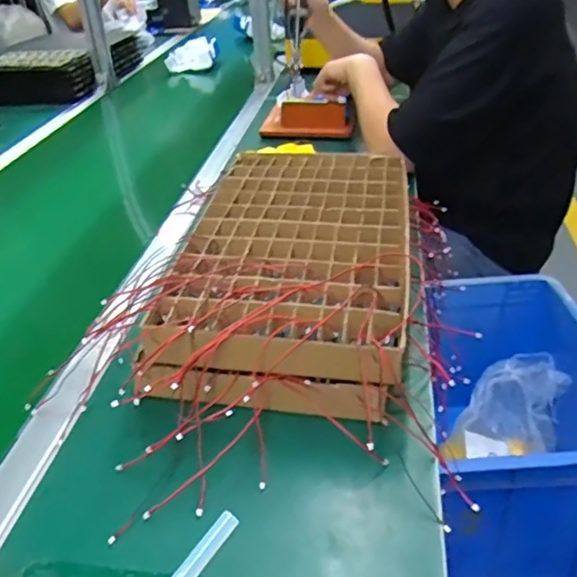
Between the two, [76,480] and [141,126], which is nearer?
[76,480]

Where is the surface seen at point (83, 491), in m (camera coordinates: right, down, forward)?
(-0.179, 0.177, 0.525)

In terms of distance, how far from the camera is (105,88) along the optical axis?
163.4 cm

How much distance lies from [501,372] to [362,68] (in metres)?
0.612

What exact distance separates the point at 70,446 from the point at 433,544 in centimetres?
33.3

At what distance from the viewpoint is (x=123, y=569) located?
1.508 feet

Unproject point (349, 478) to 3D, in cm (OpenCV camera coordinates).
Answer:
(5.5, 16.9, 53.5)

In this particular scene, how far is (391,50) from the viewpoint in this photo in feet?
4.354

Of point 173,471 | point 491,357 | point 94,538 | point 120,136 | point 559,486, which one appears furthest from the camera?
point 120,136

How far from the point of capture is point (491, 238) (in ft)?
4.256

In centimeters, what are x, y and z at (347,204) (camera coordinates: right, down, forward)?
(7.6, -10.8, 77.1)

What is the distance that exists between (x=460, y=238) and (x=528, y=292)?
16.1 centimetres

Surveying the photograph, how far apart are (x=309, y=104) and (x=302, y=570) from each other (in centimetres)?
97.9

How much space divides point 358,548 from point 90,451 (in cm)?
25.8

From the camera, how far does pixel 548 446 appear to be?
1.033 m

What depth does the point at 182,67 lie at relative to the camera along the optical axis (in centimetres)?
179.7

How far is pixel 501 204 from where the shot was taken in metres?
1.241

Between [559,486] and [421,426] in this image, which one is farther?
[559,486]

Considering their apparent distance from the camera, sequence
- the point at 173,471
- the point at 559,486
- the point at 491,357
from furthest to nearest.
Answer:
the point at 491,357 → the point at 559,486 → the point at 173,471

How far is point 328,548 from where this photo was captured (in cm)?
47.3

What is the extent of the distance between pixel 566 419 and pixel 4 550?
879mm

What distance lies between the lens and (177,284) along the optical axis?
0.623 meters

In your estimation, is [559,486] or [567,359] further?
[567,359]
